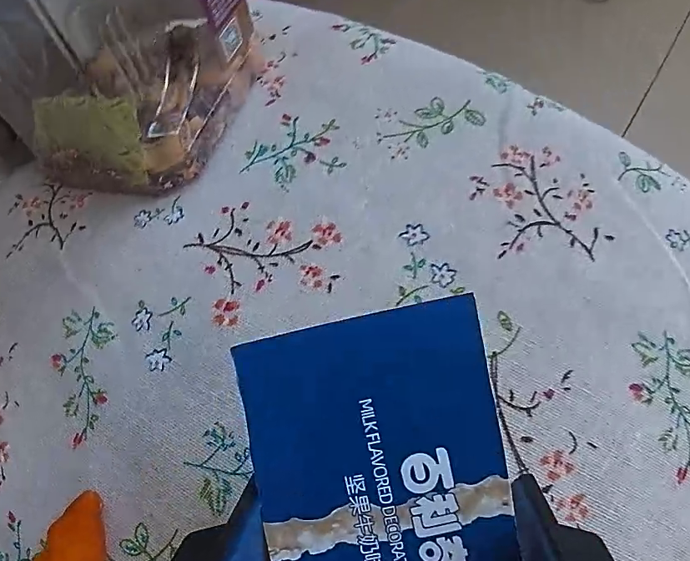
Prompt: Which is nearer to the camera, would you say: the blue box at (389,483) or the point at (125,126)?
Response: The blue box at (389,483), by the look of it.

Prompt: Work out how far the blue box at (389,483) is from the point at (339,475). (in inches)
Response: The distance is about 0.4 in.

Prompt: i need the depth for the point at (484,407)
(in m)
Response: Around 0.098 m.

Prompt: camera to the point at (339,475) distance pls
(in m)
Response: Roughly 0.098 m from the viewpoint.

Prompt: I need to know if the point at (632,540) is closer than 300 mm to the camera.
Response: yes

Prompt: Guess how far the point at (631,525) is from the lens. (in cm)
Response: The point at (631,525) sits about 13.2 cm away.

